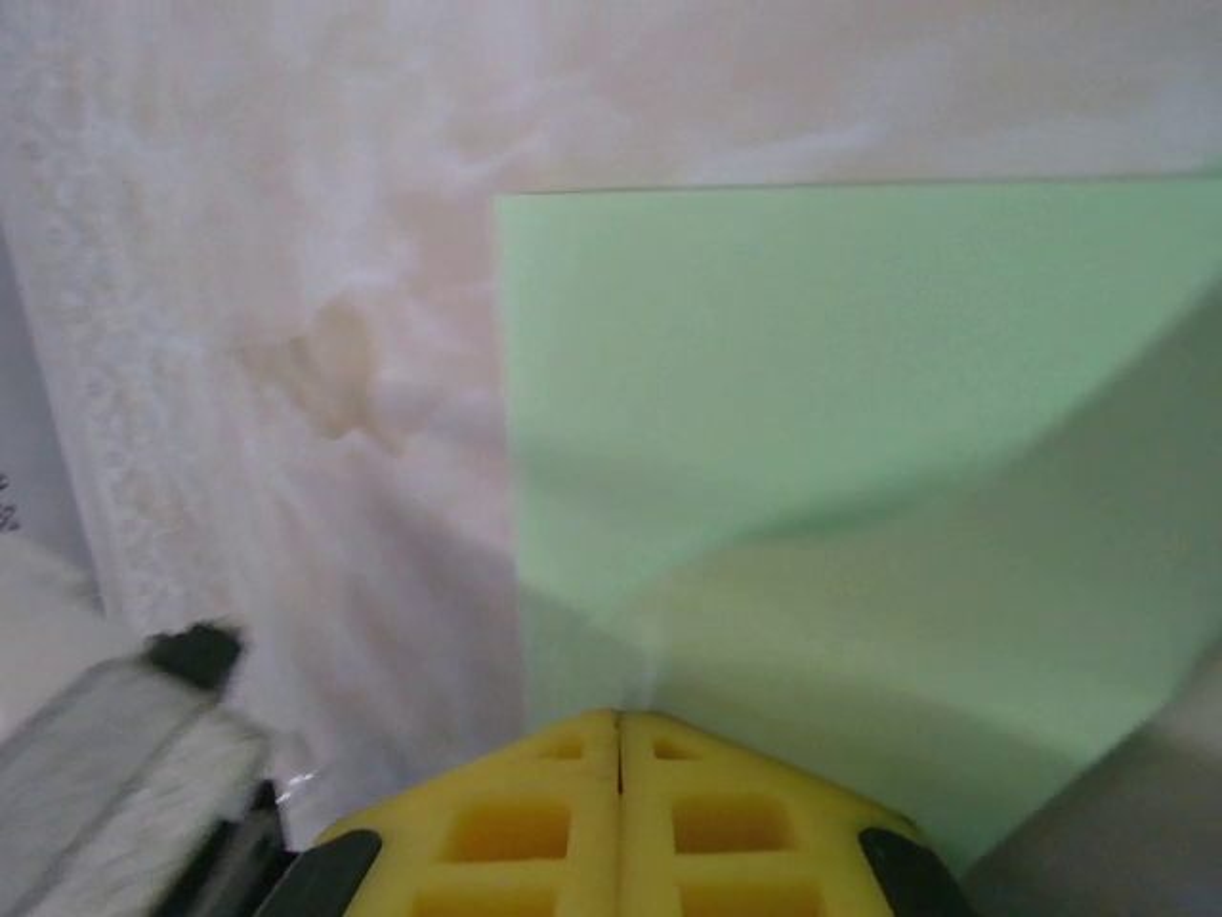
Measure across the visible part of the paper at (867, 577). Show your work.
True size ≈ 5.4 cm
Edges: (860, 188), (872, 793)
Apparent size = √((872 − 860)² + (793 − 188)²) = 605 px
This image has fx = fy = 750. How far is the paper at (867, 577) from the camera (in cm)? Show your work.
Depth = focal length × true size ÷ apparent size = 750 × 5.4 ÷ 605 = 6.7 cm
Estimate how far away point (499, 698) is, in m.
0.123
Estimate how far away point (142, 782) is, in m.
0.080
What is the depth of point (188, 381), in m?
0.225
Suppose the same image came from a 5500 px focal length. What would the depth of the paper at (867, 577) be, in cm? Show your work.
Depth = focal length × true size ÷ apparent size = 5500 × 5.4 ÷ 605 = 49.1 cm
